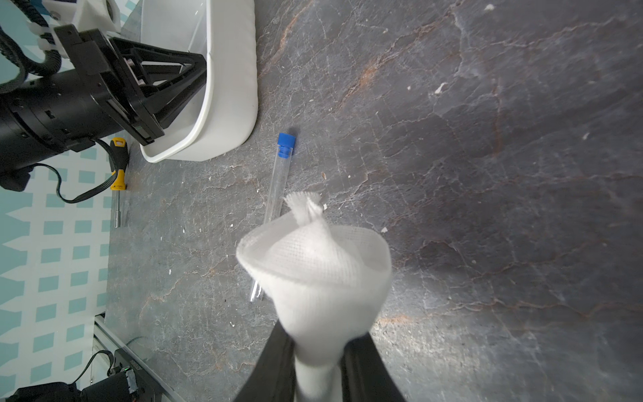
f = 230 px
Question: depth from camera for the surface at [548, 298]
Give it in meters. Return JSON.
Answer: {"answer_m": 0.113}

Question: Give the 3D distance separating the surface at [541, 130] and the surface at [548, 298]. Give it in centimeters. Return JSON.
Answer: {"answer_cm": 8.0}

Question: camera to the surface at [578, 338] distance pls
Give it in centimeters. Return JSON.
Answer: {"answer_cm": 10.6}

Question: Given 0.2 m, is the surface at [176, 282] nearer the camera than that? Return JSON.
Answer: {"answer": false}

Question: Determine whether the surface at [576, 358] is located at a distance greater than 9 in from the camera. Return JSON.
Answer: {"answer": false}

